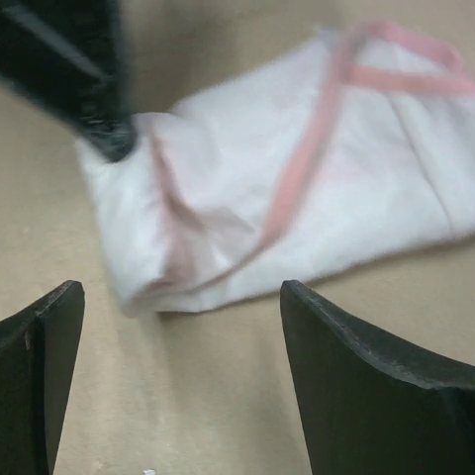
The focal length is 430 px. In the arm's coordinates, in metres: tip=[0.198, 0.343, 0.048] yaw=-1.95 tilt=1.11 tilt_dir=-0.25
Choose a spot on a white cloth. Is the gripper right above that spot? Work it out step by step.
White cloth: at (331, 163)
Spot straight below the gripper: (205, 296)
Offset right in the picture ≈ 0.055 m
Offset up in the picture ≈ 0.056 m
Picture right, in the arm's axes = (cos(yaw), sin(yaw)) = (cos(-1.95), sin(-1.95)) = (-0.370, -0.929)
Picture up, in the arm's axes = (-sin(yaw), cos(yaw)) = (0.929, -0.370)
Move = offset right · picture right + offset up · picture up = 0.055 · (-0.370, -0.929) + 0.056 · (0.929, -0.370) = (0.032, -0.072) m
New position = tip + move = (0.198, 0.343) + (0.032, -0.072) = (0.230, 0.271) m
Length of the move = √(0.032² + (-0.072)²) = 0.079 m
Lined up (within 0.02 m)? 0.079 ≥ 0.02, so no
